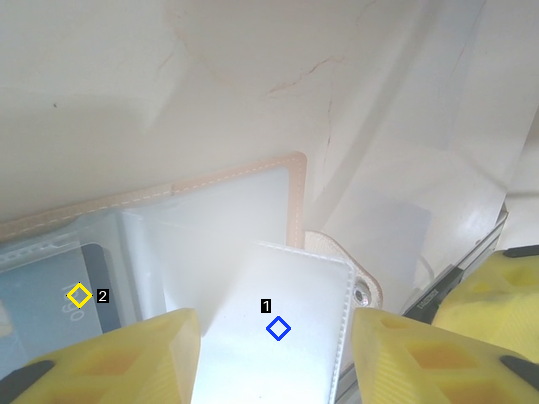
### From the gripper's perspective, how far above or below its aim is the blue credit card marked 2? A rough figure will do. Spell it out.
Up: thirteen millimetres.

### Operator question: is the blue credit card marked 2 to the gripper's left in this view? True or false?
True.

